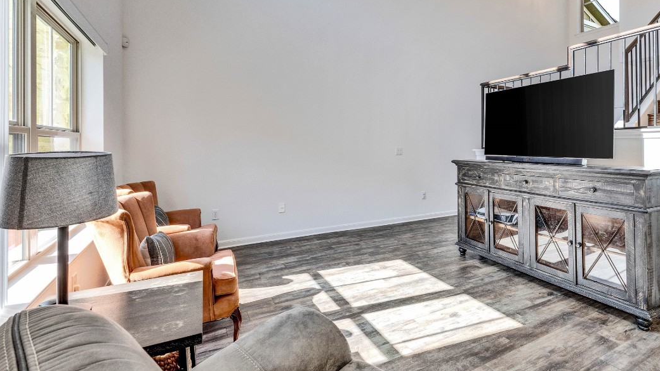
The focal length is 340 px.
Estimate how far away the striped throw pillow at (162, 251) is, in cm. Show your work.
Edges: (158, 232), (165, 264)
Actual size ≈ 21.4 cm
Size in pixels = √((165 − 158)² + (264 − 232)²) = 33 px
Distance = focal length × actual size / size in pixels = 340 × 21.4 / 33 = 220.5 cm
